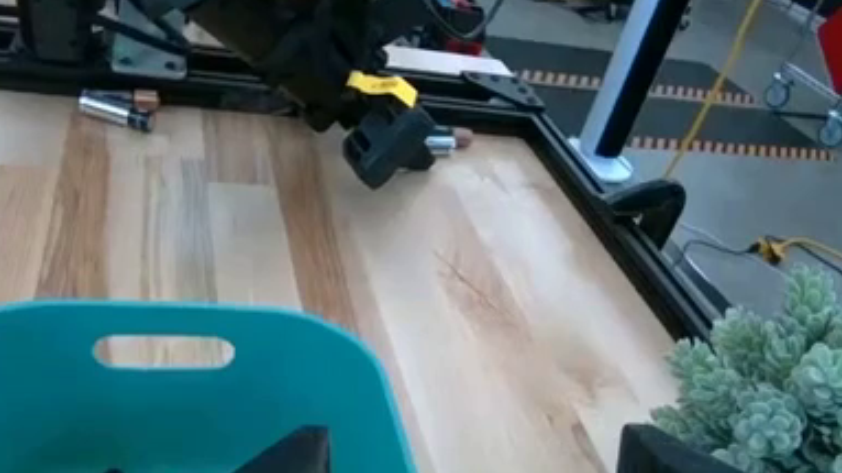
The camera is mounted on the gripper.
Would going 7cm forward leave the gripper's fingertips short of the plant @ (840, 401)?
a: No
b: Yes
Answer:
b
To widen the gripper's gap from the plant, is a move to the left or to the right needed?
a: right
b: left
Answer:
b
